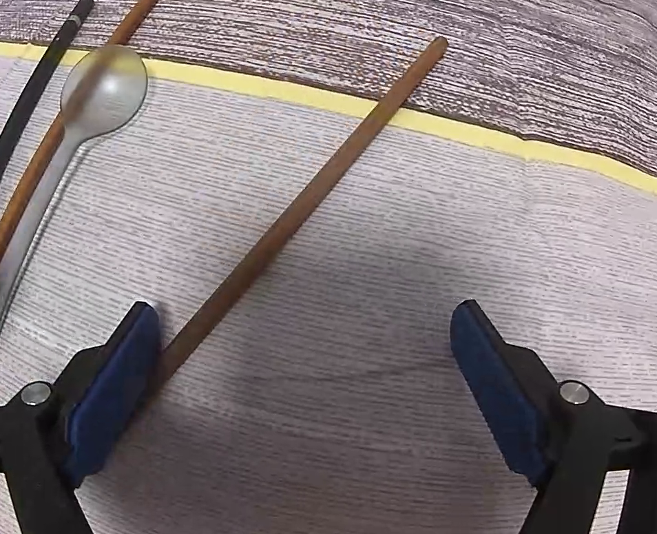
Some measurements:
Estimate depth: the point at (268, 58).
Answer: About 16.3 centimeters.
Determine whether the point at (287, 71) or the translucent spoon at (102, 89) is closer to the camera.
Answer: The translucent spoon at (102, 89).
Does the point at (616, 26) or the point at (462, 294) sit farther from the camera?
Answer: The point at (616, 26).
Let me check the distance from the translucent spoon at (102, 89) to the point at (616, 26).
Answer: About 30.7 centimeters.
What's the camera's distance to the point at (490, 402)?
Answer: About 9.3 centimeters.
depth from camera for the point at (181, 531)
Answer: About 10.0 centimeters.
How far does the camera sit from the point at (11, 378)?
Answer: About 10.7 centimeters.
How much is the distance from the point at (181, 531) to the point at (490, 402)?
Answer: About 9.0 centimeters.
